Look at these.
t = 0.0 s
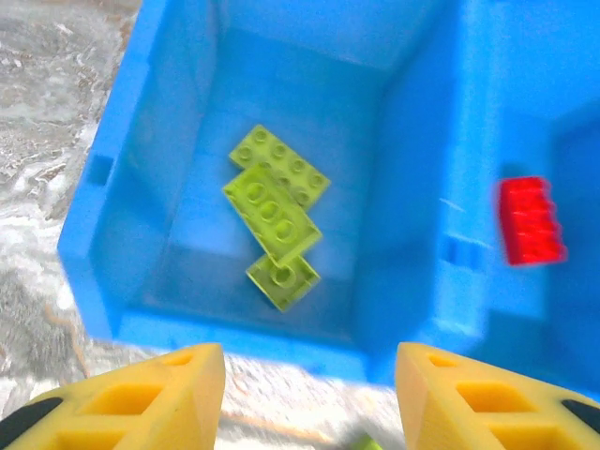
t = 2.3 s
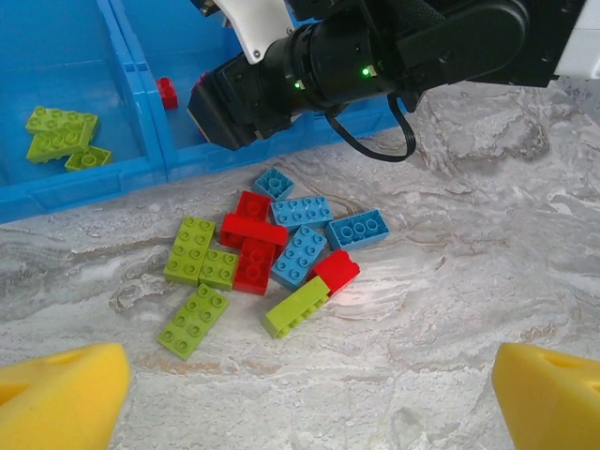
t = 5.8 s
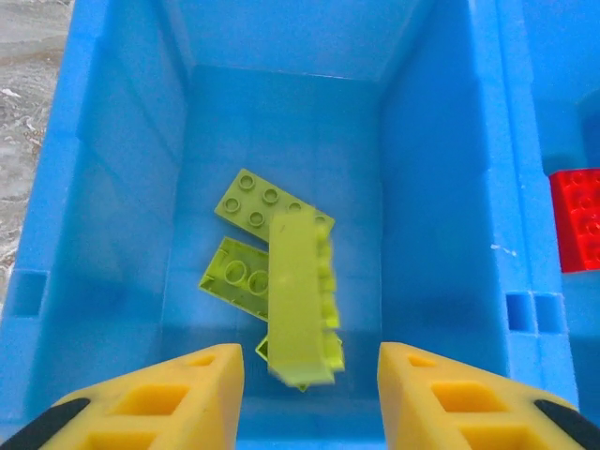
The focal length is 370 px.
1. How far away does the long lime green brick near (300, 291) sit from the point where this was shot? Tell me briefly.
Around 165 millimetres.
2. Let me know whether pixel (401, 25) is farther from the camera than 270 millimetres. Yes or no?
No
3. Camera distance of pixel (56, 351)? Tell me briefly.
102 millimetres or so.
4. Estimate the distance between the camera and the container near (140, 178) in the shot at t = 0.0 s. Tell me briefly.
The depth is 162 millimetres.
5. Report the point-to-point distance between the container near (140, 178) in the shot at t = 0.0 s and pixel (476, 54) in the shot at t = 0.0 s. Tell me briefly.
~166 millimetres
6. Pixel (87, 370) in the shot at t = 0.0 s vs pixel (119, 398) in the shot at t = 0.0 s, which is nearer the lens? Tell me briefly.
Should be pixel (119, 398) in the shot at t = 0.0 s.
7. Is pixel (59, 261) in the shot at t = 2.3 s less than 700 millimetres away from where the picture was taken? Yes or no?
Yes
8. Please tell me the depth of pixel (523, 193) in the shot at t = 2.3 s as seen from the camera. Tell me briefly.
Depth: 518 millimetres.
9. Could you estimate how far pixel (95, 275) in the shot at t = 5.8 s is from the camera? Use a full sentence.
The camera is 123 millimetres from pixel (95, 275) in the shot at t = 5.8 s.
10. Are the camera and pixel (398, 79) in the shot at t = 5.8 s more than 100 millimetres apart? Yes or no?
Yes
